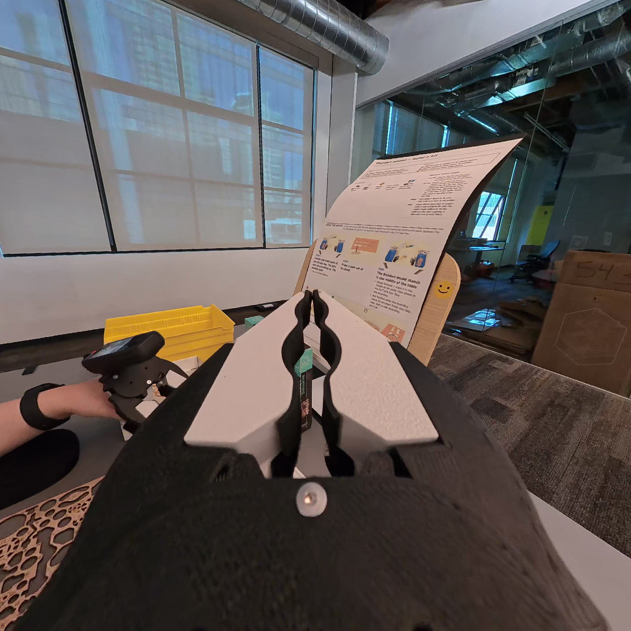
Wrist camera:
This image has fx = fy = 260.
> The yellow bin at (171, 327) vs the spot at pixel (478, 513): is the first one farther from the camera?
Yes
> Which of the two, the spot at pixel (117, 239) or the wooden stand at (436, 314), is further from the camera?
spot at pixel (117, 239)
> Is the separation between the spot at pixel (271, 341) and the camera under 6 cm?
No
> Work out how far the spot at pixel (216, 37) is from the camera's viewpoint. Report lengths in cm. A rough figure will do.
248
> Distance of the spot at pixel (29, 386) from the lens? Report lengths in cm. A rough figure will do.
59
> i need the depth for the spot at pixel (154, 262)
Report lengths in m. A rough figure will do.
2.63
